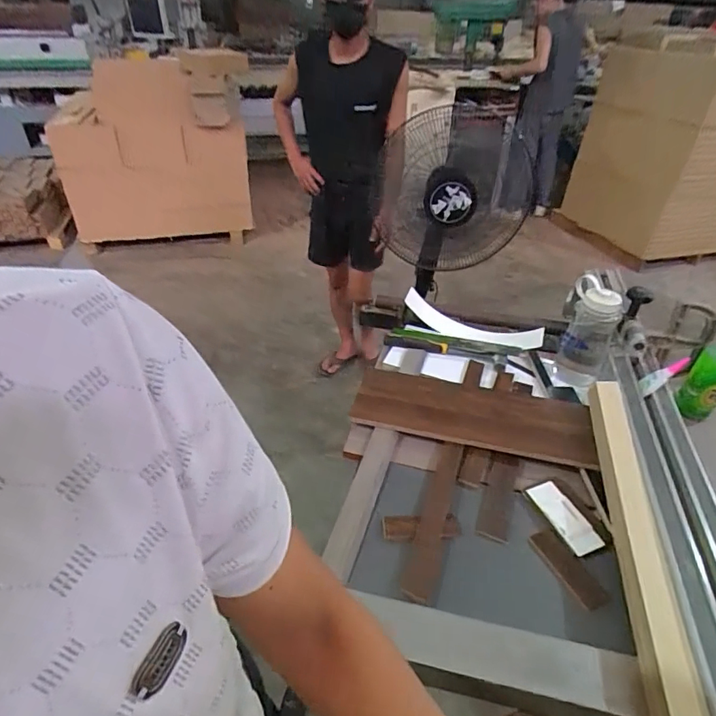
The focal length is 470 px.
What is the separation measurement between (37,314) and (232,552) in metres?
0.160

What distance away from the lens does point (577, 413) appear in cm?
88.3

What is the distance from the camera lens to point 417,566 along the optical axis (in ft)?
2.220

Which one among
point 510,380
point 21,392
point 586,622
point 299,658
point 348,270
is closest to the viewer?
point 21,392

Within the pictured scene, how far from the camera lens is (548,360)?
1.060m

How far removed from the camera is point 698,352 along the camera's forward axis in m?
0.868

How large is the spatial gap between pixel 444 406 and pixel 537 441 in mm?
175

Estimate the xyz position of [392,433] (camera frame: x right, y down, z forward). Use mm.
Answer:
(65, 140, 875)

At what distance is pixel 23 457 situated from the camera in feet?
0.589

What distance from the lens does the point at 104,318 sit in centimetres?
21.3

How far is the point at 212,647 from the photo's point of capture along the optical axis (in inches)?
10.06

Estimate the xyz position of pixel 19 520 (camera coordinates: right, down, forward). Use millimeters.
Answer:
(-125, 60, 175)

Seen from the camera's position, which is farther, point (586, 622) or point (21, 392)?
point (586, 622)

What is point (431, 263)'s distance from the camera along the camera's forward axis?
1.424 metres

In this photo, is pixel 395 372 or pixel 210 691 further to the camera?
pixel 395 372

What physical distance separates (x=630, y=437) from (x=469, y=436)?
262mm

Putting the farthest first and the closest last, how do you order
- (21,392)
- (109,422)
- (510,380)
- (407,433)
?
(510,380) > (407,433) > (109,422) > (21,392)

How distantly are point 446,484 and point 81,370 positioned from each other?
684mm

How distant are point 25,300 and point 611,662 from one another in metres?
0.686

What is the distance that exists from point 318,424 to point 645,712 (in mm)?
1812

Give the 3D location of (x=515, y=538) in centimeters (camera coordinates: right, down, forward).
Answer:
(23.7, 27.1, 70.7)

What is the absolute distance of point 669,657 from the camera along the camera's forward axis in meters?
0.545
